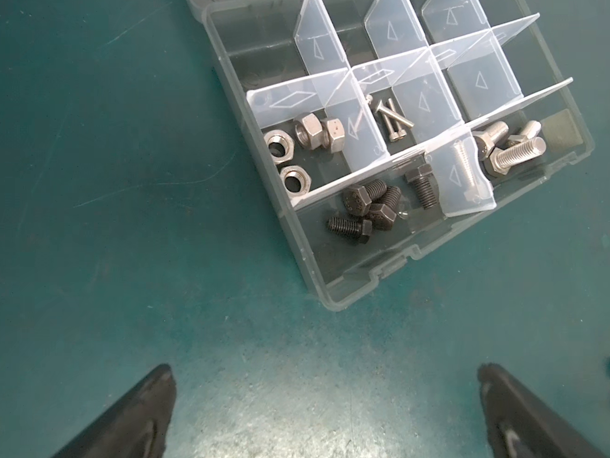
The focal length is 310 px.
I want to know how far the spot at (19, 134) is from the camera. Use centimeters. 20.1
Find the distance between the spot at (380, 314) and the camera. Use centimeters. 24.2
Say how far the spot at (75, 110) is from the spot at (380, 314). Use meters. 0.250
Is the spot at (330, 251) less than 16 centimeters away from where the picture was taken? no
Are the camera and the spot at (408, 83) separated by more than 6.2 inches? yes
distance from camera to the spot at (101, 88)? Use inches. 8.5
